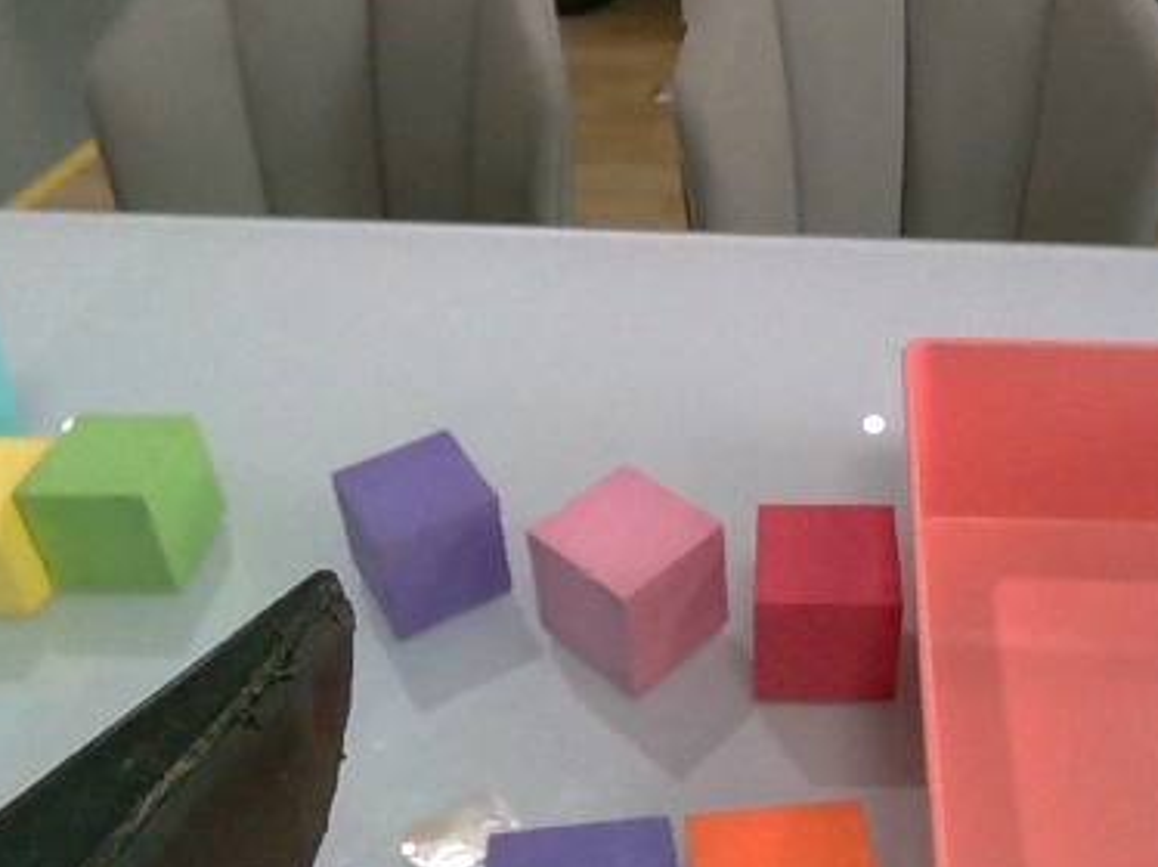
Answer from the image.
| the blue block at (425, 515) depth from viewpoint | 55 centimeters |
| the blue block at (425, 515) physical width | 7 centimeters |
